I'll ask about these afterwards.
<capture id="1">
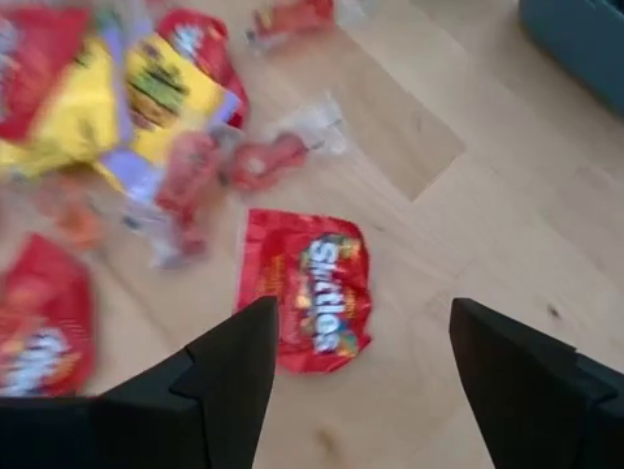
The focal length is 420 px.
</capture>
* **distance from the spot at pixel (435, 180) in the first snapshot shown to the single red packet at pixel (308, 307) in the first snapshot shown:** 9.9 cm
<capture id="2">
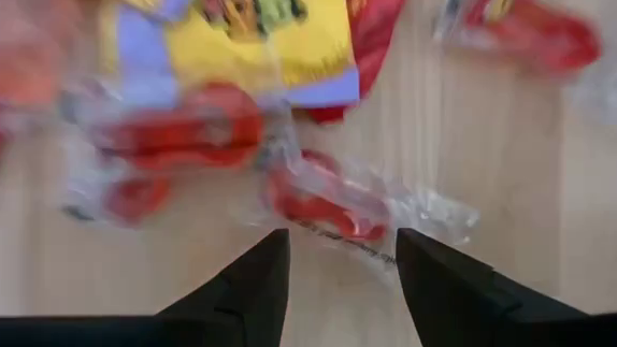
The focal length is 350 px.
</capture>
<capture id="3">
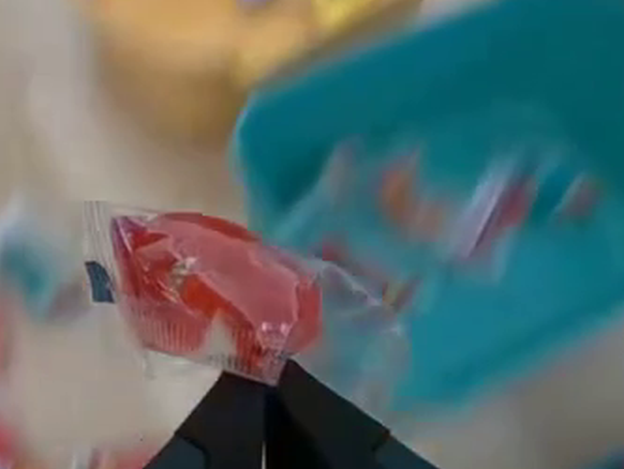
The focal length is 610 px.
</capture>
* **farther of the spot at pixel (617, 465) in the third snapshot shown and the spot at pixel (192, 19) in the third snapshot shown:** The spot at pixel (192, 19) in the third snapshot shown
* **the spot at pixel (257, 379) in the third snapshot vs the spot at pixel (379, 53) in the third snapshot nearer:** The spot at pixel (257, 379) in the third snapshot
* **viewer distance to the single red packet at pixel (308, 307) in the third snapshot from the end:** 20.0 cm
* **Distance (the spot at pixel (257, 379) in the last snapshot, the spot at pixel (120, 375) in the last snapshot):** 19.3 cm
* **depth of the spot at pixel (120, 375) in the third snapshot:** 26.3 cm
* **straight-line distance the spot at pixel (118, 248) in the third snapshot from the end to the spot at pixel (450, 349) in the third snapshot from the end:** 17.7 cm
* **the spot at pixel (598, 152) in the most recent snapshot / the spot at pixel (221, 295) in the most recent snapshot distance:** 27.7 cm
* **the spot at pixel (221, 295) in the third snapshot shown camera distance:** 11.3 cm
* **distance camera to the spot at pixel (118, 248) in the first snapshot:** 22.2 cm
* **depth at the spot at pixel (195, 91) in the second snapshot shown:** 10.4 cm
